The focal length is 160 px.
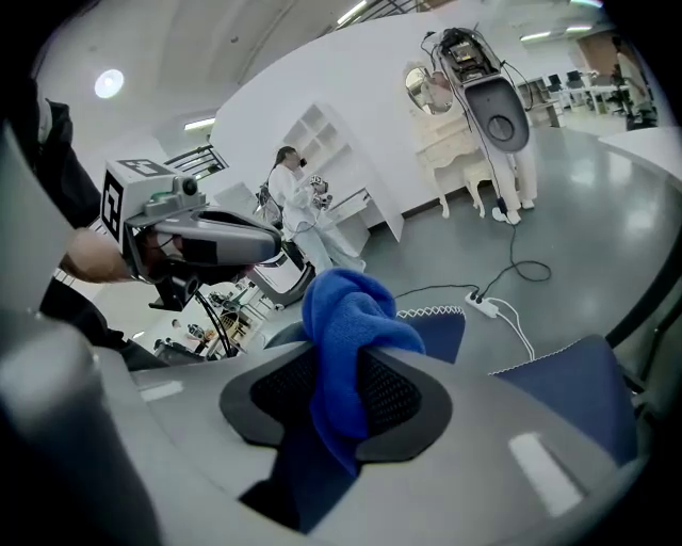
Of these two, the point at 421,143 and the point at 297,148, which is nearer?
the point at 421,143

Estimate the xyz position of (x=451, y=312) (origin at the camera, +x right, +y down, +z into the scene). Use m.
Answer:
(0.148, 0.059, 0.183)

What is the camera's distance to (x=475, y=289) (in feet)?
2.67

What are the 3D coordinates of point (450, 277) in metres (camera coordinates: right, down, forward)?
(0.800, 0.071, 1.021)

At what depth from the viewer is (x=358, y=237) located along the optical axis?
2475 millimetres

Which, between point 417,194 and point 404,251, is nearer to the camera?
point 404,251

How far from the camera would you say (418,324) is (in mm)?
170

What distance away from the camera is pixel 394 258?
1.71 metres

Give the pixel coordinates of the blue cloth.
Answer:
(346, 320)

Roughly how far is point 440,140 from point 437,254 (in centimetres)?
108.1

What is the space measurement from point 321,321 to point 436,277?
126.2cm

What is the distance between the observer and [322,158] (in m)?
2.05

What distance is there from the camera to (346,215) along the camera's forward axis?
5.603 feet

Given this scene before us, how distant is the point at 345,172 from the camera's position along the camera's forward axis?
6.871 feet

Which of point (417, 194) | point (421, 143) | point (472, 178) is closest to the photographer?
point (472, 178)

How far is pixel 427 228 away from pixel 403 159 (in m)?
0.96

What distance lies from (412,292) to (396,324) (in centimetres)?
119.7

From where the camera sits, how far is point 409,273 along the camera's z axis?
53.63 inches
